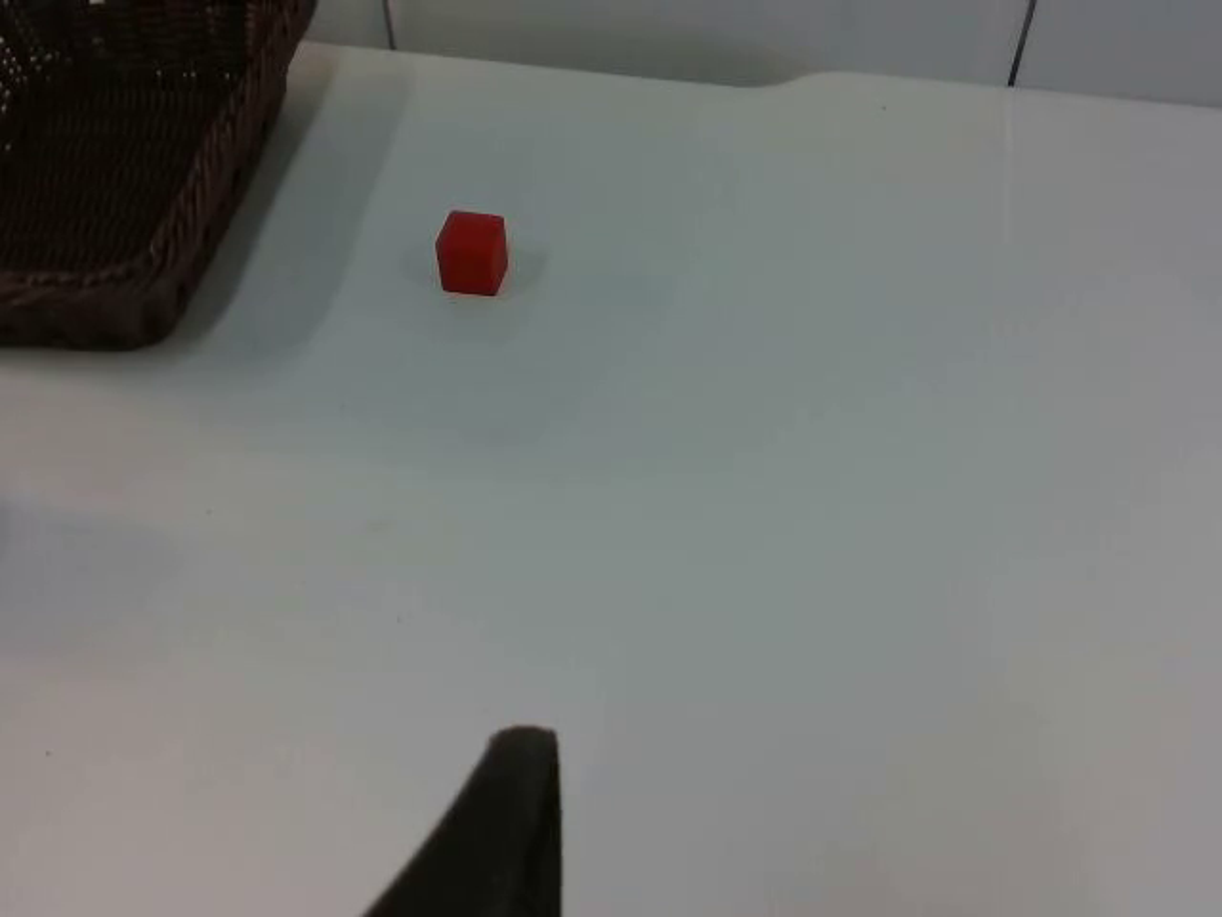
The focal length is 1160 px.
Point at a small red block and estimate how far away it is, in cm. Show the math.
Location: (472, 249)
Opposite edges: (471, 213), (471, 293)
Size in the image = 293 - 213 = 80 px
True size ~ 4.0 cm
Depth = focal length * true size / size in the image = 1160 * 4.0 / 80 = 58.0 cm
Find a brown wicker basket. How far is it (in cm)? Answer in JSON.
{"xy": [138, 104], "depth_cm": 70.8}
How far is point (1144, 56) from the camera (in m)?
0.694
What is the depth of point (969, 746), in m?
0.431
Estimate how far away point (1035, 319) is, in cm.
58.2
